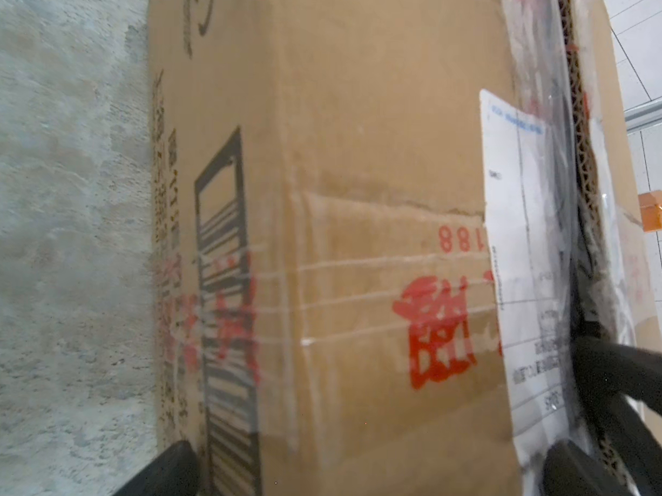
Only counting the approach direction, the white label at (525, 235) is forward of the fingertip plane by 1.0in.
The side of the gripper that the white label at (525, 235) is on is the right.
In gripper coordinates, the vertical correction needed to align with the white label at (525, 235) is 1.9in up.
